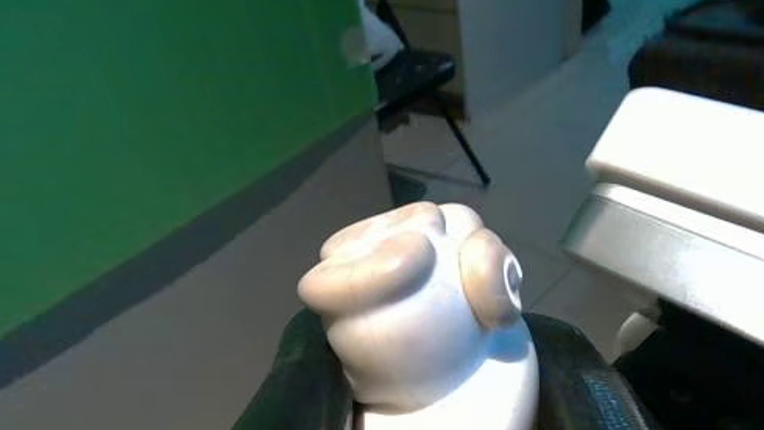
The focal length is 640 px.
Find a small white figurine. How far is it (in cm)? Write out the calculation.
Location: (413, 285)
Edges: (359, 410), (537, 379)
Apparent span = √((537 - 359)² + (410 - 379)²) = 181 px
Actual span ≈ 2.2 cm
Distance = focal length × actual span / apparent span = 640 × 2.2 / 181 = 7.8 cm
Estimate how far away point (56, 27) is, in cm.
47.2
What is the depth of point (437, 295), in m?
0.074
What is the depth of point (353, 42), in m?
0.727
